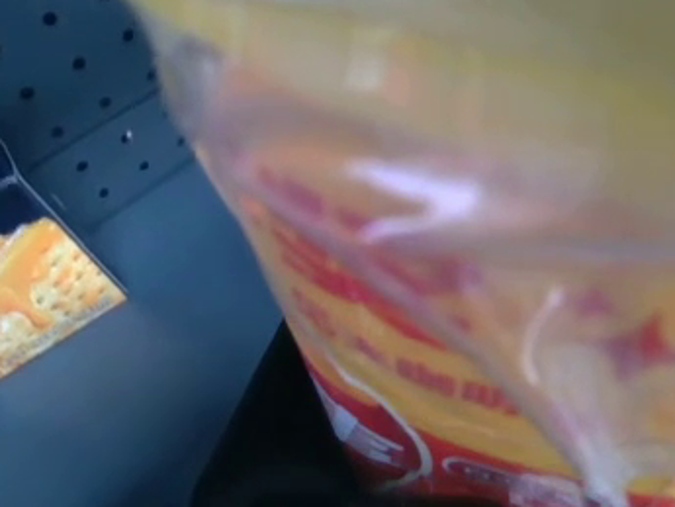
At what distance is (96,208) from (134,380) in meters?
0.101

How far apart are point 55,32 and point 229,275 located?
15.0 cm

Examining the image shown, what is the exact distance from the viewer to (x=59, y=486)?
33.2 centimetres

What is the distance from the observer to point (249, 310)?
0.375 meters

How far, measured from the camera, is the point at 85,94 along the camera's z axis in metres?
0.336

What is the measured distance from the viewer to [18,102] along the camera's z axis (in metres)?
0.318

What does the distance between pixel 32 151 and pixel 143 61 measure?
6.9cm

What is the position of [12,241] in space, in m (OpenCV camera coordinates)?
(-0.137, -0.005, 0.302)

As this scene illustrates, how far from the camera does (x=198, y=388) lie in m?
0.354

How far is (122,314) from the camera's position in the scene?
1.216ft

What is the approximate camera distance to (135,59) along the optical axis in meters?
0.339

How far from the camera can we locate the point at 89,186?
1.235 feet

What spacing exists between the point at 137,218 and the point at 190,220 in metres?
0.030

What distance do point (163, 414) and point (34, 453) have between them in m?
0.060

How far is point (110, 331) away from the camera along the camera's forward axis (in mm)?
367

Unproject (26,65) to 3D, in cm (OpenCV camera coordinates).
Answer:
(-13.6, -8.4, 30.8)

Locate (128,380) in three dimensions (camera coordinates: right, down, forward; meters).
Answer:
(-0.105, 0.065, 0.355)

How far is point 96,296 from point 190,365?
2.34 inches
